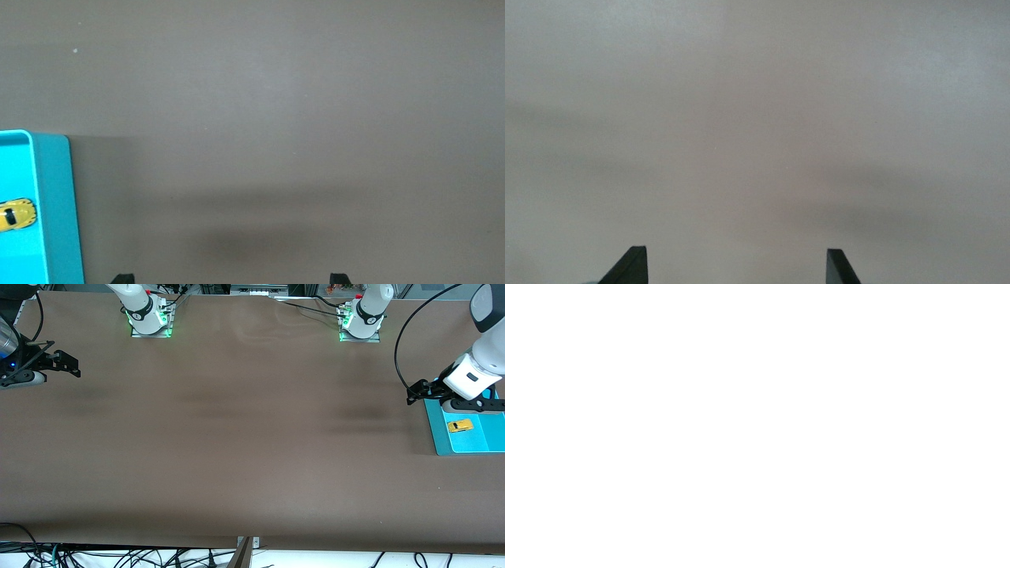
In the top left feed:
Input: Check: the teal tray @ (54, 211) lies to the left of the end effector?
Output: Yes.
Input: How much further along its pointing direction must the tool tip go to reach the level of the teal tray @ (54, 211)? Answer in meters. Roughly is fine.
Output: Close to 0.30 meters.
